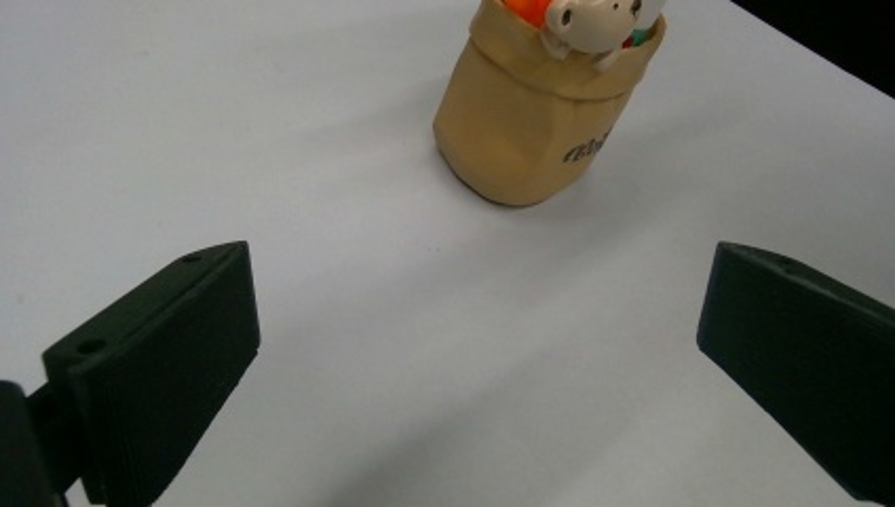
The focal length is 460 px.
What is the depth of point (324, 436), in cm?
14.2
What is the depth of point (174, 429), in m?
0.067
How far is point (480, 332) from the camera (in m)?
0.174
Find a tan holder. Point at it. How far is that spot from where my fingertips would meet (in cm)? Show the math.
Where the fingertips would meet: pixel (486, 284), depth ≈ 11.4 cm
Tan holder: pixel (530, 110), depth ≈ 17.4 cm
Forward = object depth - fingertip depth = 17.4 - 11.4 = 6.0 cm
Right of the fingertips ≈ 2.2 cm
Down from the fingertips ≈ -6.2 cm
Straight-line distance = √(forward² + right² + down²) = √(6.0² + 2.2² + (-6.2)²) = 8.9 cm
